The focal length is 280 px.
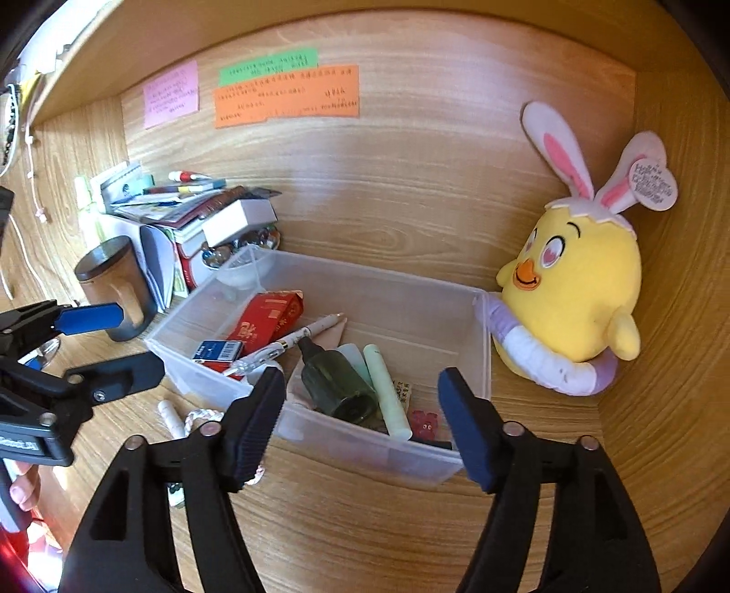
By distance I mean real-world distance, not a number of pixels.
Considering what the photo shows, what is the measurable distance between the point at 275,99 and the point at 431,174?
20.9 centimetres

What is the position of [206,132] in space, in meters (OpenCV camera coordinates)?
(-0.222, -0.247, 0.311)

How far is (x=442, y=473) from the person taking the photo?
0.154 m

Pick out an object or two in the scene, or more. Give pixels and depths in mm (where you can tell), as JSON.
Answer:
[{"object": "pen", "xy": [292, 340], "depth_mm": 250}, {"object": "dark green bottle", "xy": [338, 383], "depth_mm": 193}, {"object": "yellow plush chick", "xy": [575, 292], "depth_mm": 166}, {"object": "clear plastic bin", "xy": [374, 274]}, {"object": "pale green tube", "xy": [386, 388], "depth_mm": 213}]

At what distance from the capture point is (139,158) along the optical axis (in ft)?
1.173

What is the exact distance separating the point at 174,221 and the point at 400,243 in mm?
288

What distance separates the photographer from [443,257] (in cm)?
34.0

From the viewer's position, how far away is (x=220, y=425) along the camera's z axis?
7.1cm

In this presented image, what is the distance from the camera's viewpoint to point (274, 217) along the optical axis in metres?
0.362

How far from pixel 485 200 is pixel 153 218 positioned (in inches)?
15.18

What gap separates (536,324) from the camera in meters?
0.191

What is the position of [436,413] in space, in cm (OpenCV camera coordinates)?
(6.7, 9.5, 22.5)

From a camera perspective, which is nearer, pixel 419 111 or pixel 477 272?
pixel 419 111

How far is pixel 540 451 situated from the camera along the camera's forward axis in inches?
2.42

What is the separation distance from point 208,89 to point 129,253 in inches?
9.71

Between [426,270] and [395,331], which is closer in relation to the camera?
[395,331]

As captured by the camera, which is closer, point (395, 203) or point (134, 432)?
point (134, 432)

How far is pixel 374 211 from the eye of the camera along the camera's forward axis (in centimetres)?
33.0
